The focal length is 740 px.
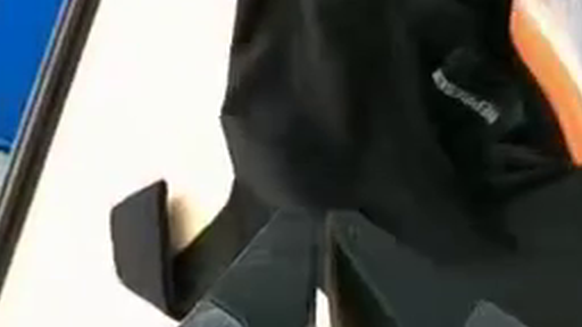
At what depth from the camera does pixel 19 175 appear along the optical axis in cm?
56.2

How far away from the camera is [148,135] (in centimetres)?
49.1

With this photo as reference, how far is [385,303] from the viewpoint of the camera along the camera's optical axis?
7.6cm

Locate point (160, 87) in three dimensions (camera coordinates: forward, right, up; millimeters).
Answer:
(497, -90, 52)

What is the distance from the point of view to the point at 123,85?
1.719 ft

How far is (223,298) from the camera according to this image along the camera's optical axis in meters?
0.075

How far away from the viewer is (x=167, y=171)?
0.468 meters

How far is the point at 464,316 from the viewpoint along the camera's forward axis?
73 mm

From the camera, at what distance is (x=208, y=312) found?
7.2cm

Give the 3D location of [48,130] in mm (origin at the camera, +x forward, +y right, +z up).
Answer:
(569, -190, 26)

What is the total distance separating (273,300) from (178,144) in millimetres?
401

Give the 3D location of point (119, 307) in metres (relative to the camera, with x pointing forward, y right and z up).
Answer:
(0.464, -0.108, -0.090)

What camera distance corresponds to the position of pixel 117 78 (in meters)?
0.533
